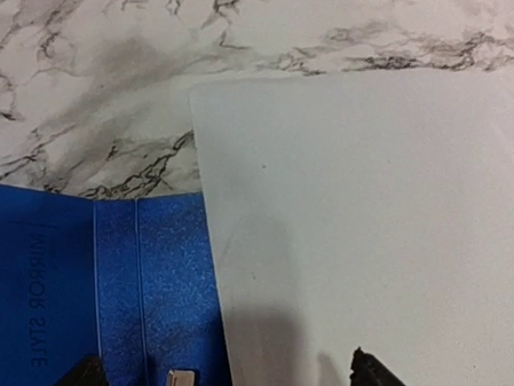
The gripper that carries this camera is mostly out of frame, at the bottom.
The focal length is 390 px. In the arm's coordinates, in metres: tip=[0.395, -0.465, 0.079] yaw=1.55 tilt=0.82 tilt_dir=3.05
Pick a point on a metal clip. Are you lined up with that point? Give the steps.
Metal clip: at (181, 381)
Where the gripper would land if lowered vertically: (217, 360)
Error right in the picture ≈ -0.014 m
Error up in the picture ≈ -0.007 m
Picture right, in the arm's axes = (cos(yaw), sin(yaw)) = (cos(1.55), sin(1.55)) = (0.021, 1.000)
Picture up, in the arm's axes = (-sin(yaw), cos(yaw)) = (-1.000, 0.021)
Move = error right × picture right + error up × picture up = -0.014 × (0.021, 1.000) + (-0.007) × (-1.000, 0.021) = (0.007, -0.014) m
Target = tip + move = (0.395, -0.465) + (0.007, -0.014) = (0.402, -0.479) m
Length of the move = √(0.007² + (-0.014)²) = 0.016 m
Lined up (within 0.02 m)? 0.016 < 0.02, so yes
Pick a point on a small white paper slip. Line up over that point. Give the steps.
Small white paper slip: at (387, 215)
Where the gripper would land if lowered vertically: (217, 360)
Error right in the picture ≈ 0.081 m
Error up in the picture ≈ 0.063 m
Picture right, in the arm's axes = (cos(yaw), sin(yaw)) = (cos(1.55), sin(1.55)) = (0.021, 1.000)
Picture up, in the arm's axes = (-sin(yaw), cos(yaw)) = (-1.000, 0.021)
Move = error right × picture right + error up × picture up = 0.081 × (0.021, 1.000) + 0.063 × (-1.000, 0.021) = (-0.061, 0.082) m
Target = tip + move = (0.395, -0.465) + (-0.061, 0.082) = (0.334, -0.383) m
Length of the move = √((-0.061)² + 0.082²) = 0.102 m
Lined up to begin with (within 0.02 m)? 0.102 ≥ 0.02, so no
